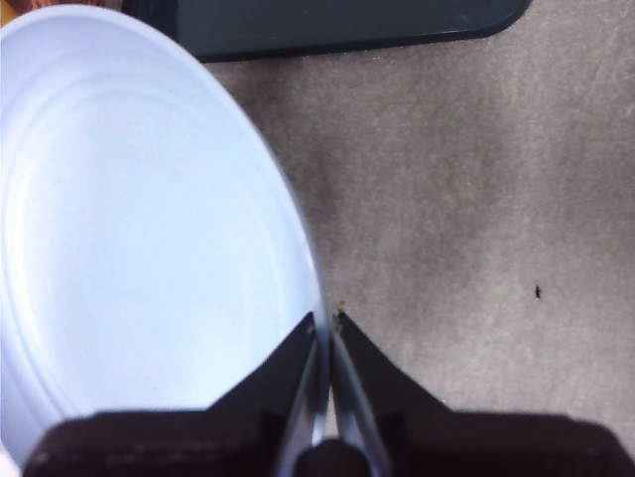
What's the distance to the light-blue plate at pixel (148, 248) from the camera position?
Options: 0.178 meters | 0.065 meters | 0.108 meters | 0.295 meters
Answer: 0.178 meters
How long would a straight line from the point at (205, 287) to the light-blue plate at pixel (148, 248) be?
Options: 0.030 meters | 0.054 meters
Answer: 0.030 meters
Work out how far the point at (65, 73) is from the camera's viewpoint.
Options: 1.625 meters | 0.162 meters | 0.349 meters | 0.753 meters
Answer: 0.162 meters
How much farther into the scene does the point at (517, 382) lie than the point at (205, 287)?
Options: 0.017 meters | 0.004 meters | 0.038 meters | 0.008 meters
Answer: 0.038 meters
Calculate the distance from the point at (26, 270) to the point at (517, 382).
Options: 0.230 meters | 0.661 meters | 0.327 meters | 0.465 meters
Answer: 0.230 meters
What's the depth to the point at (291, 45)?
Options: 0.260 meters | 0.533 meters
Answer: 0.260 meters
